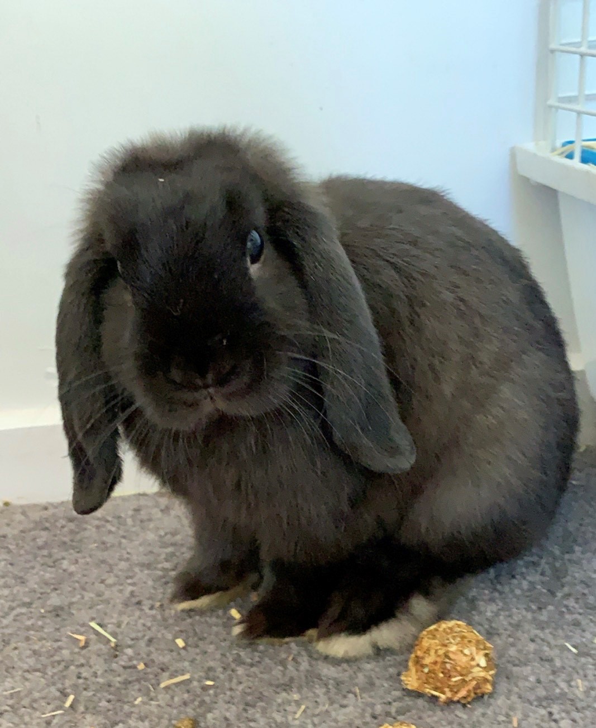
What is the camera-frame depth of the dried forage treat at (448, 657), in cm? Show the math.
Edges: (402, 674), (495, 674)
True size across the line of sight ≈ 3.9 cm
Size in the image = 495 - 402 = 93 px
Focal length ≈ 920 px
Distance from the camera = focal length · true size / size in the image = 920 · 3.9 / 93 = 38.6 cm
